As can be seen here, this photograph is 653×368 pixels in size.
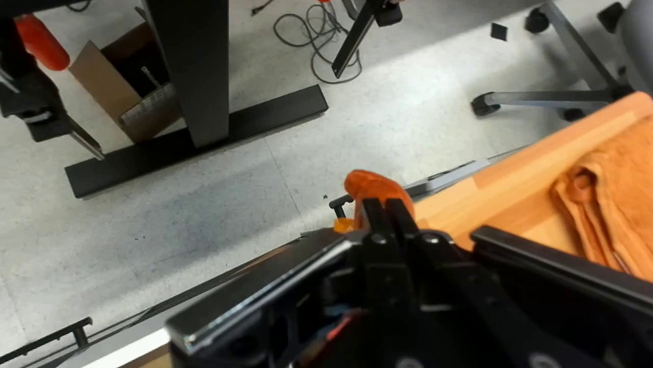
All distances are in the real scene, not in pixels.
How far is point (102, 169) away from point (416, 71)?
838 millimetres

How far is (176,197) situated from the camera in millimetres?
862

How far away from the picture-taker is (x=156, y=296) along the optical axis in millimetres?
820

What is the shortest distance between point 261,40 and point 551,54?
931mm

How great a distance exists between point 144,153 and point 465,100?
2.869ft

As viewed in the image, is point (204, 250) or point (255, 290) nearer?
point (255, 290)

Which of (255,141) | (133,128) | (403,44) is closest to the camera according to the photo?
(133,128)

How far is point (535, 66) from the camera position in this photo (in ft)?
3.90

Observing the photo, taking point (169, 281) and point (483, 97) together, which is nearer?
point (169, 281)

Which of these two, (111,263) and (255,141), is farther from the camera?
(255,141)

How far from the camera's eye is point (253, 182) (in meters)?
0.91

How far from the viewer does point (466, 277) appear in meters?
0.10

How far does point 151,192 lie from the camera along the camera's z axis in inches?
33.48

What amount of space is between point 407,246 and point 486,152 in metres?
1.06

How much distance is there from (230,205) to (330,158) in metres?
0.28

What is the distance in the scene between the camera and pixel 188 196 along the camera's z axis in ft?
2.85

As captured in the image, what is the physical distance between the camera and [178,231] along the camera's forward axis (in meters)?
0.85

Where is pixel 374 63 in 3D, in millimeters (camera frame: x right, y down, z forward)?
(135, -337, 1043)

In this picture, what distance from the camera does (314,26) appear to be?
3.419 feet

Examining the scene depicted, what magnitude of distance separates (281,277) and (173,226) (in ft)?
2.71

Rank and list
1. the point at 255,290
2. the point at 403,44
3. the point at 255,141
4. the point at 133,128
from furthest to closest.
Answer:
1. the point at 403,44
2. the point at 255,141
3. the point at 133,128
4. the point at 255,290

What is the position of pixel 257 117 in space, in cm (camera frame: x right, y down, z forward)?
(-16.8, -16.4, 92.1)

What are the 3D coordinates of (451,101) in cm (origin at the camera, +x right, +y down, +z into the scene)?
(36.6, -23.8, 108.7)
